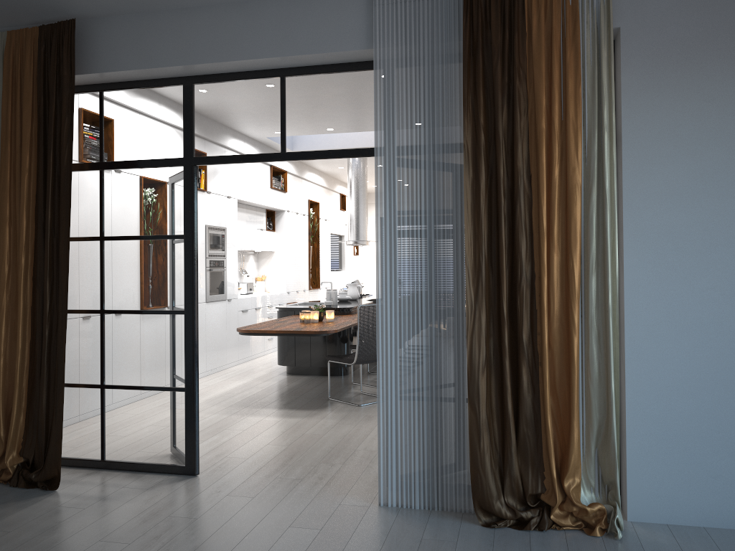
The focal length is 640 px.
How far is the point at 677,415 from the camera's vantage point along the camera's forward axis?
11.2 ft

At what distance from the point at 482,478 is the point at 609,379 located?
2.79 feet

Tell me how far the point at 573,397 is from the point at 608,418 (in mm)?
218

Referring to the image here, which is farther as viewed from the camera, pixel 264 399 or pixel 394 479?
pixel 264 399

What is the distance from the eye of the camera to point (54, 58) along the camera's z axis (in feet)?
13.8

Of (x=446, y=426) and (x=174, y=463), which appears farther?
(x=174, y=463)

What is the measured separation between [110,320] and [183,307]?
566mm

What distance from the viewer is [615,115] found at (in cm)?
369

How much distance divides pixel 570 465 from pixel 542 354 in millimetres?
597

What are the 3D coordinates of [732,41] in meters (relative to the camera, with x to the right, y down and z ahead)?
(1.93, -1.15, 3.37)

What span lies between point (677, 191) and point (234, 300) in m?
6.74

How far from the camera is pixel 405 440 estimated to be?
12.2 ft

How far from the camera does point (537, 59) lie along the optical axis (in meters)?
3.50

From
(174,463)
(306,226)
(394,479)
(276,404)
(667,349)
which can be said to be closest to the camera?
(667,349)

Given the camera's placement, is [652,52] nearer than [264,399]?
Yes

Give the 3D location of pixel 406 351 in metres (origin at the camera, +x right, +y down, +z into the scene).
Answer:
(0.23, 0.54, 3.69)

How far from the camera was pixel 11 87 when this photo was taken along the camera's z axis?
4.33 meters

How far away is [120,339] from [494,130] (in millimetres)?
2875

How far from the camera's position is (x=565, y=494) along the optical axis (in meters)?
3.40

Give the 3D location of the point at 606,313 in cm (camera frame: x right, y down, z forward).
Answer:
(127, 29, 337)

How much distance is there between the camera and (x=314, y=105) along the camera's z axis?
4119 millimetres

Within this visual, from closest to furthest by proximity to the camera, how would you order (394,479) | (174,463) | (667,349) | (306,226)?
(667,349) < (394,479) < (174,463) < (306,226)

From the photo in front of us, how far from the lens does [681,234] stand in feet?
11.2
